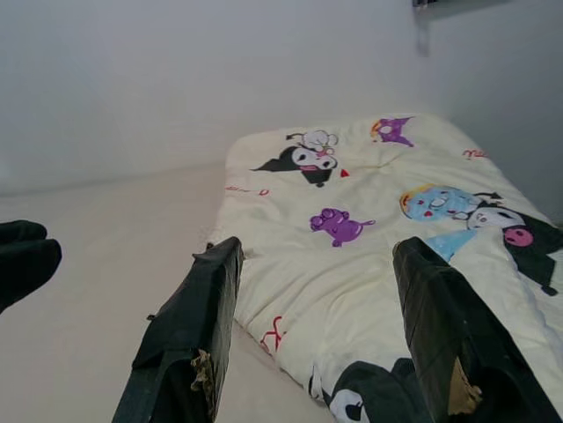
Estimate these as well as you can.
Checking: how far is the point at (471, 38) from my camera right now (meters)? It's 0.872 meters away.
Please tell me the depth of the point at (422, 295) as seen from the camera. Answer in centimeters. Approximately 8.3 centimeters.
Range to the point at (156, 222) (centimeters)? Approximately 85.4 centimeters.
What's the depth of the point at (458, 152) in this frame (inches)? Around 31.6 inches.
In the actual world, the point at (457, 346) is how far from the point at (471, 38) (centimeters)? I get 101.8 centimeters.
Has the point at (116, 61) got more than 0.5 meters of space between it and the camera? yes
